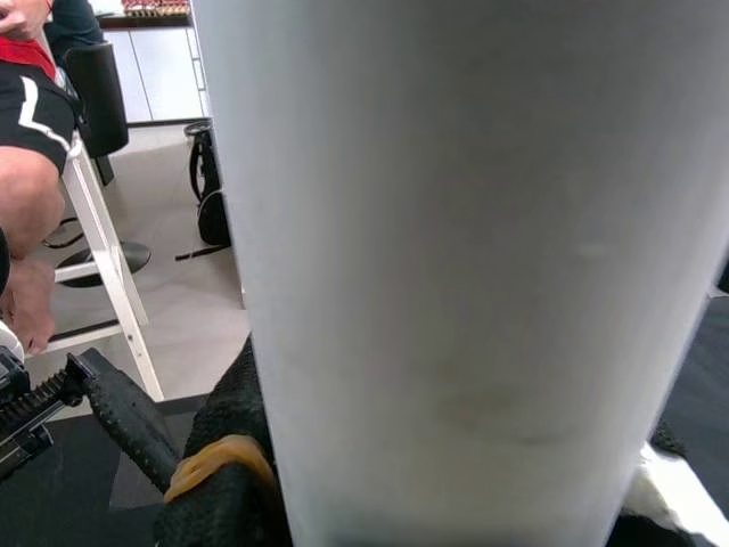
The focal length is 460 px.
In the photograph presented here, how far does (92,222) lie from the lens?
87.5 cm

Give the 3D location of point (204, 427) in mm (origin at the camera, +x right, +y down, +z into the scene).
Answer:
(-23, 22, 64)

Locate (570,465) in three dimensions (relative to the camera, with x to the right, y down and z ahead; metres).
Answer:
(0.026, 0.025, 0.057)

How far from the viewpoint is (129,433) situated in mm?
141

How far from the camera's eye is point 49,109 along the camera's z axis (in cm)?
83.4

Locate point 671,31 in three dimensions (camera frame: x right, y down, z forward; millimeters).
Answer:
(26, -20, 38)

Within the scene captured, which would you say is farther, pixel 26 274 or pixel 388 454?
pixel 26 274

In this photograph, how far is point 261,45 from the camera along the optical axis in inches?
1.68

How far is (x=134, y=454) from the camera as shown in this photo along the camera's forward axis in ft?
0.454

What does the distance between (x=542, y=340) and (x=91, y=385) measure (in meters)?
0.159

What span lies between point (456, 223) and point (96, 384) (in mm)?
156

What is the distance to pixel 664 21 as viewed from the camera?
38 millimetres

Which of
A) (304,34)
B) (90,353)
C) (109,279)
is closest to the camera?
(304,34)

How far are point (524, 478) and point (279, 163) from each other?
49 millimetres

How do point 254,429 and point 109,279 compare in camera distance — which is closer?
point 254,429

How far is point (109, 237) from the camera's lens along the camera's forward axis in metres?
1.089

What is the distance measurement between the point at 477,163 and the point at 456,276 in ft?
0.037

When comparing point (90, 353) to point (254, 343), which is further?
point (90, 353)

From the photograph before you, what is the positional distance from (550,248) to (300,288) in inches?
1.06

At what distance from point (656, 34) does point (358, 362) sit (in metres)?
0.042

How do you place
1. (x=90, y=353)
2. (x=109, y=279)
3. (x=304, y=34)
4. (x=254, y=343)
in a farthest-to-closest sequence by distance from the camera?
1. (x=109, y=279)
2. (x=90, y=353)
3. (x=254, y=343)
4. (x=304, y=34)

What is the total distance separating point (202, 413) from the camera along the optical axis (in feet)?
0.218

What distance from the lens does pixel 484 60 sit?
39 mm
